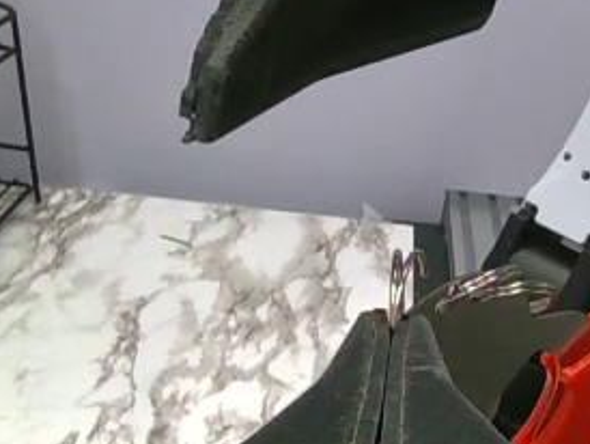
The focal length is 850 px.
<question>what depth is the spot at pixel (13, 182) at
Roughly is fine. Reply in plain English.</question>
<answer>The spot at pixel (13, 182) appears at a camera distance of 30 in.</answer>
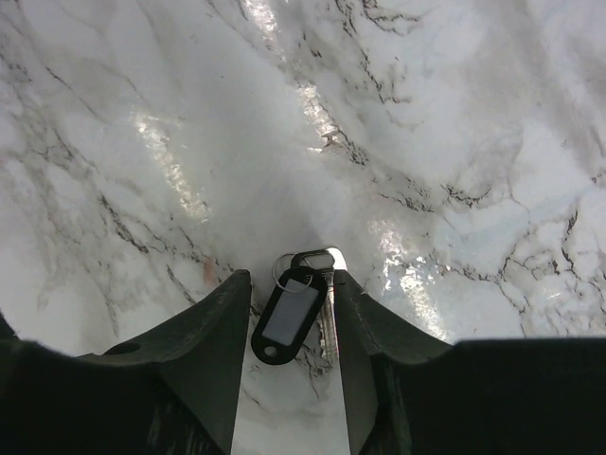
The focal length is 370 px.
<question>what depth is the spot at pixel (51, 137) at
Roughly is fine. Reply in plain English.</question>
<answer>The spot at pixel (51, 137) appears at a camera distance of 6 in.</answer>
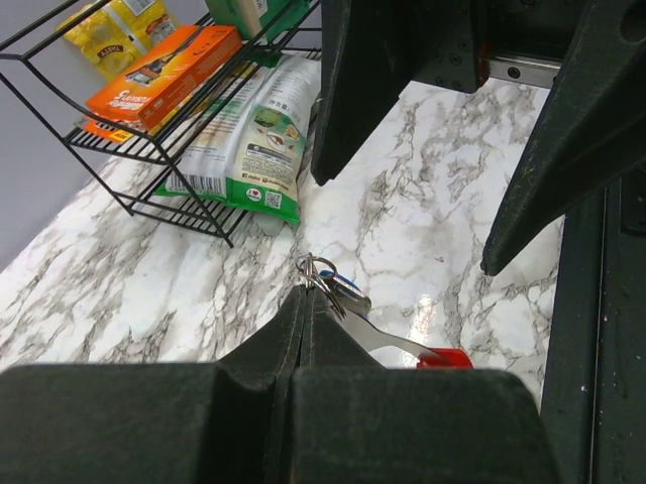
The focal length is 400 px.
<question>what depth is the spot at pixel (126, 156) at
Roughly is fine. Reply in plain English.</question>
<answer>The spot at pixel (126, 156) appears at a camera distance of 16 in.</answer>
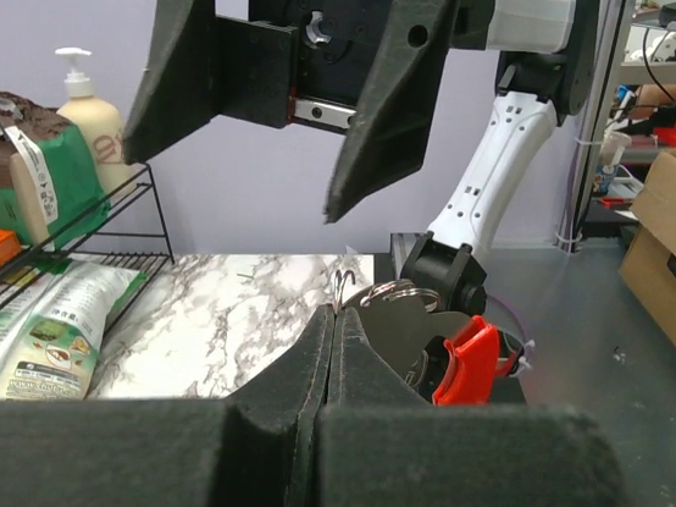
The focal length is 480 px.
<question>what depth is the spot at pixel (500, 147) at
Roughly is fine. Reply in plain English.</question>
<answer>The spot at pixel (500, 147) appears at a camera distance of 20 in.</answer>
